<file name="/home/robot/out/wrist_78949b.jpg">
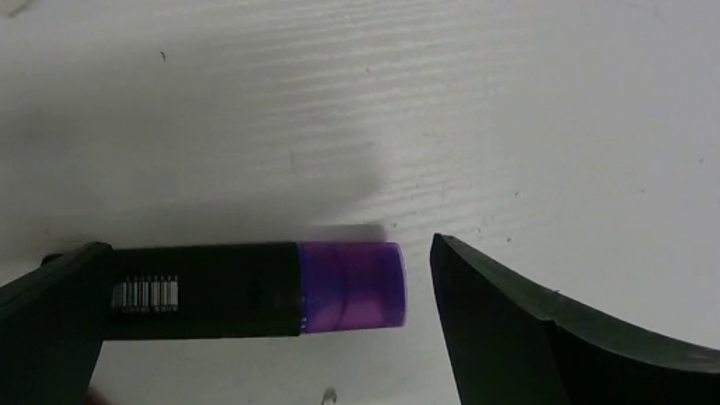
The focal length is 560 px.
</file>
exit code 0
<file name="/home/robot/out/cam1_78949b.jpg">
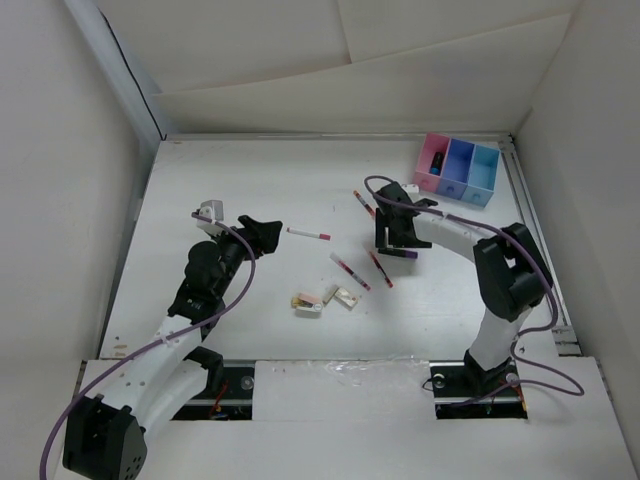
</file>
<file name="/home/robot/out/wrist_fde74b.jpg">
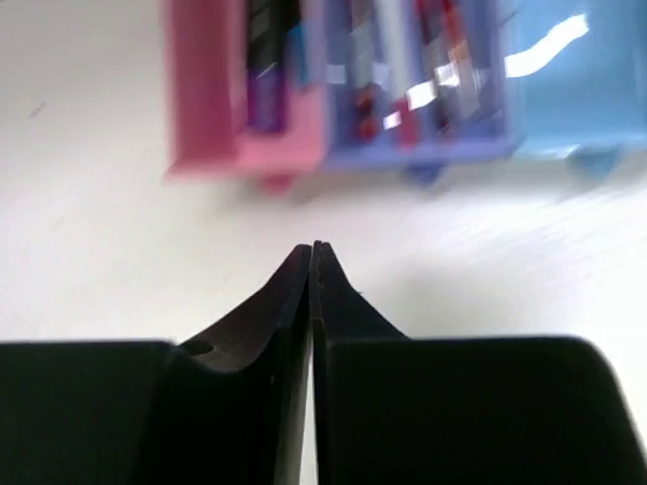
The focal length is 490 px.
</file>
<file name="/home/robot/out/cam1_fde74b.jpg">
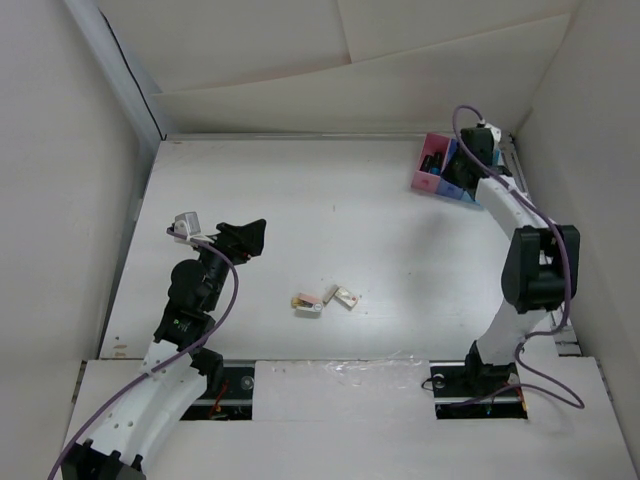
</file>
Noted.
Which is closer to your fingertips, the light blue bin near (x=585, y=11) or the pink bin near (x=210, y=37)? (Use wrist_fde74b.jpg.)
The pink bin.
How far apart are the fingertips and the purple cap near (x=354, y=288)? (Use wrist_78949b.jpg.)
Approx. 0.029m.
